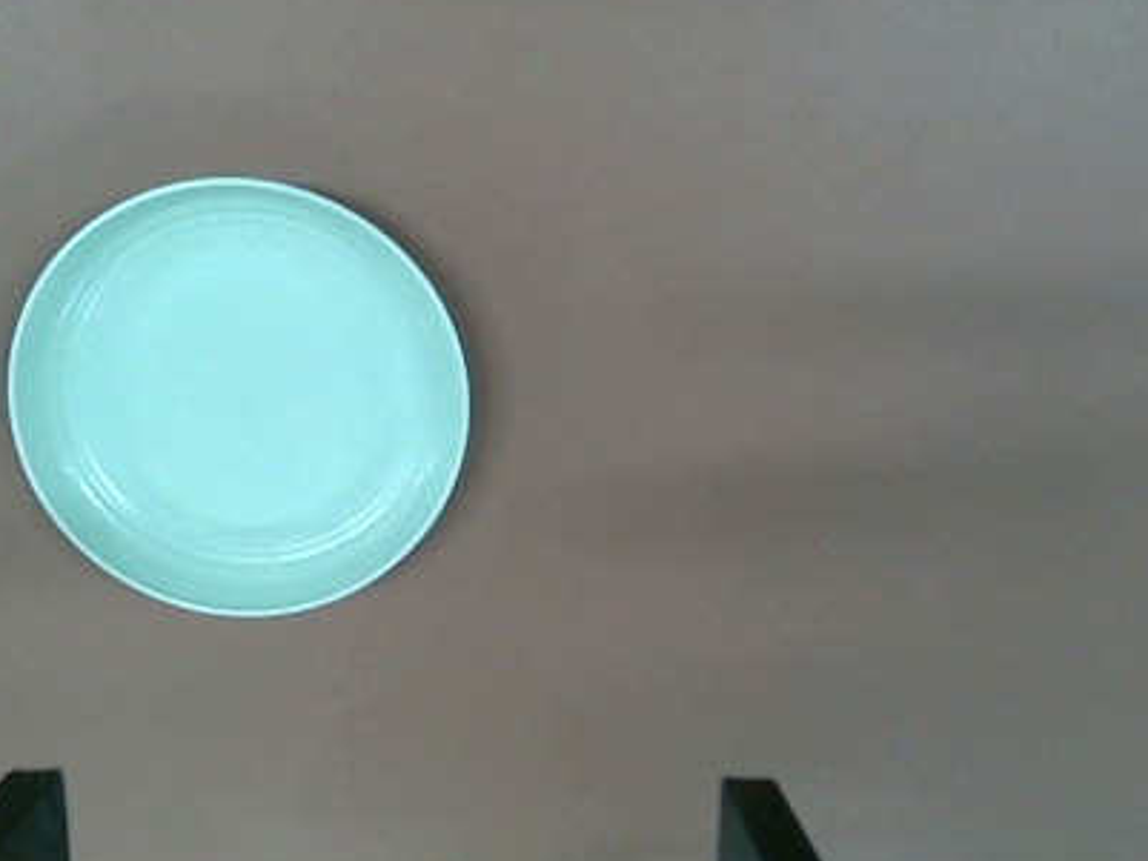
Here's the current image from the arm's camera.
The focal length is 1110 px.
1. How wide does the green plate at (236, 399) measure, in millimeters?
~199 mm.
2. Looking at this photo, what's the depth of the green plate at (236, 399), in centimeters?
~50.2 cm.
